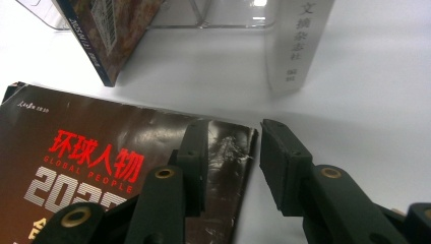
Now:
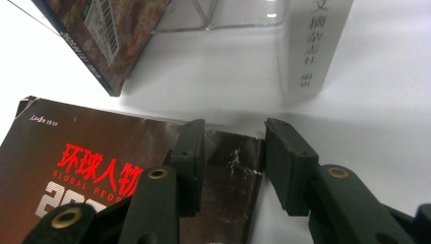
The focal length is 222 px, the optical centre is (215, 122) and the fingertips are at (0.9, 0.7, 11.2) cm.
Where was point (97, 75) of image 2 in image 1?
[95, 64]
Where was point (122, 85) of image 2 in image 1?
[117, 76]
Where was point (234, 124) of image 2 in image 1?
[226, 114]
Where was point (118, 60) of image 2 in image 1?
[115, 51]
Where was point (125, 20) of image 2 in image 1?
[123, 14]
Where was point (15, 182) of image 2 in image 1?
[1, 168]
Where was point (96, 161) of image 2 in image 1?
[90, 146]
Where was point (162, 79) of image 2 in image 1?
[156, 72]
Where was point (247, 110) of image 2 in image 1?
[237, 103]
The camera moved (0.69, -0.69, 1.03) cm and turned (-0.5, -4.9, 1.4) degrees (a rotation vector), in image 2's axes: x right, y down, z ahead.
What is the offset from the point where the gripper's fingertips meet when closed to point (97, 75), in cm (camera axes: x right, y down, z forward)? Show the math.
Match in image 1: (95, 64)
Lens distortion: small
Without the rotation = (95, 64) rotated by (0.5, 4.9, -1.4) degrees = (117, 67)
Shift in x = 117 - 97 = 20 px
Pixels from centre = 117 - 215 = -98 px
Depth = (focal length * move right - pixels from centre * move ahead) / shift = (222 * 0.69 - (-98) * 1.03) / 20 = (153.18 - (-100.94)) / 20 = 254.12 / 20 = 12.7 cm
Right of the camera = (x - centre x) * depth / focal length = (97 - 215) * 12.7 / 222 = -6.8 cm
Down from the camera = (y - centre y) * depth / focal length = (75 - 122) * 12.7 / 222 = -2.7 cm
Offset = (right, down, depth) - fingertips = (-6.8, -2.7, 12.7) - (0.9, 0.7, 11.2) = (-7.7, -3.4, 1.5) cm
Would closing now pinch that exact spot? no
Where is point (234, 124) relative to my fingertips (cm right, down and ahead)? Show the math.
Match in image 1: (226, 114)
Lens distortion: small, but there's too little parallax to triangulate reliably
Depth ≈ 12.1 cm
Right of the camera = (x - centre x) * depth / focal length = (234 - 215) * 12.1 / 222 = 1.0 cm
Down from the camera = (y - centre y) * depth / focal length = (124 - 122) * 12.1 / 222 = 0.1 cm
Offset = (right, down, depth) - fingertips = (1.0, 0.1, 12.1) - (0.9, 0.7, 11.2) = (0.1, -0.6, 0.9) cm
Would closing now pinch that exact spot? maybe
